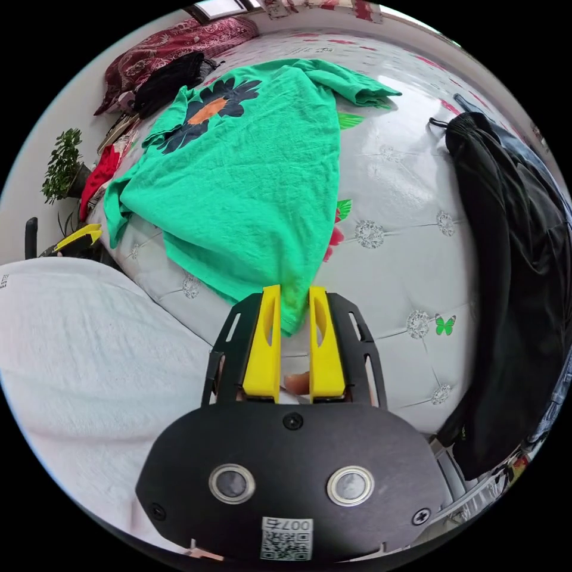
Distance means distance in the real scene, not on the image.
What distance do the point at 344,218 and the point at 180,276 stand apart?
0.867 ft

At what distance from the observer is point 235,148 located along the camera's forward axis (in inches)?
7.56

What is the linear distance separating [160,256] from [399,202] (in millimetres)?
399

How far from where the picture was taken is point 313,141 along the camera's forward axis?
17.5 cm

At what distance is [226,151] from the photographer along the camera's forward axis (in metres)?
0.194

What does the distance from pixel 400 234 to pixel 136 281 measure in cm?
48.3

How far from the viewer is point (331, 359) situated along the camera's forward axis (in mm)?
70

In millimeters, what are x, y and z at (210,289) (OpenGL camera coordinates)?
(-112, 5, -233)

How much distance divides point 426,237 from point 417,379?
0.645 feet

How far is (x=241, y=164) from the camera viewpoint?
0.630 feet

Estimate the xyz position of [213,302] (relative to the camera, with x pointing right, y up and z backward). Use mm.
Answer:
(-108, -15, -233)

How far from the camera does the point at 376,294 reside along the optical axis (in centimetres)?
18.9

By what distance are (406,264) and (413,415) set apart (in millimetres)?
229

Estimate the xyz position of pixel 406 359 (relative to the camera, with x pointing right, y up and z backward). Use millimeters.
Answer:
(160, -89, -180)

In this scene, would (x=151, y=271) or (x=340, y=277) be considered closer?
(x=340, y=277)

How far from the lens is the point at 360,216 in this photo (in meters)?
0.190

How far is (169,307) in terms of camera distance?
253 mm

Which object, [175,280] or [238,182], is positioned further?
[175,280]

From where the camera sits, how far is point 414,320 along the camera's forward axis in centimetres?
17.8

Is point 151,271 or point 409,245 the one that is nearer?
point 409,245

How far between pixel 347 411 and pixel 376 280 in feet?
0.581
